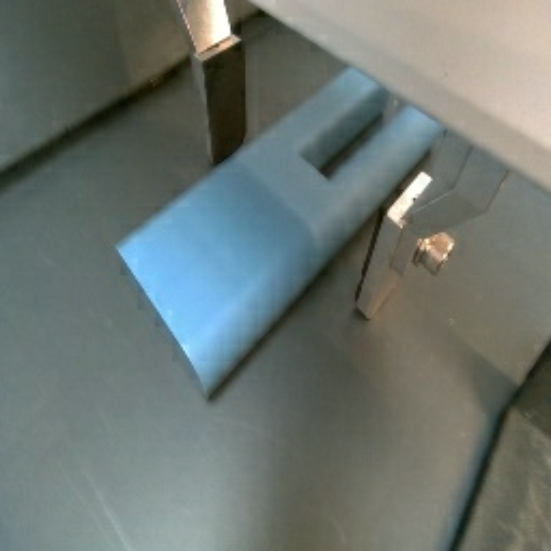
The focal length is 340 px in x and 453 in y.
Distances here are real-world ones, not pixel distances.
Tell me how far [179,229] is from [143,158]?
6.7 cm

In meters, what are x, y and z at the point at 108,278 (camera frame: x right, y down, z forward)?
(-0.066, 0.000, 0.138)

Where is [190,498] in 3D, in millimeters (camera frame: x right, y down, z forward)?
(-24, 50, 101)

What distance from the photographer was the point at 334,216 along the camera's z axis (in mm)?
129

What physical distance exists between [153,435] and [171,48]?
0.168 metres

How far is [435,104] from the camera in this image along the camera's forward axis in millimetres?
63

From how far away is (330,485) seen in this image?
10.3 centimetres

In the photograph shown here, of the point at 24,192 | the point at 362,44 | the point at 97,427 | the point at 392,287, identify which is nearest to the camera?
the point at 362,44

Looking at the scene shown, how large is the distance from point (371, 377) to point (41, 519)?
0.109 metres

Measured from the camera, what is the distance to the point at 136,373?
12.0 centimetres

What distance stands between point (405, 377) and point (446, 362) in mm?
17

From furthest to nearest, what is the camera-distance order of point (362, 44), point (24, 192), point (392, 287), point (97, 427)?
point (24, 192)
point (392, 287)
point (97, 427)
point (362, 44)

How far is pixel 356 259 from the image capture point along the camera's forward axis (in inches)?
5.62

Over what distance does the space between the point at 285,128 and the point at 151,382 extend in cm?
9.8

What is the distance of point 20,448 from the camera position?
0.354 feet

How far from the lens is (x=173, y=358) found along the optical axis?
0.402ft

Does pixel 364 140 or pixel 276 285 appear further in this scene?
pixel 364 140

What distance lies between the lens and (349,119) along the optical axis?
162mm

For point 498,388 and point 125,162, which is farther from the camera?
point 125,162

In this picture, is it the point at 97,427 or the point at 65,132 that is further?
the point at 65,132

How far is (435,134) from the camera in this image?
16.2 centimetres

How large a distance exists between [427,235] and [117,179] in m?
0.141

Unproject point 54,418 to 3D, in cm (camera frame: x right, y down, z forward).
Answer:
(-7.2, 3.6, 11.2)
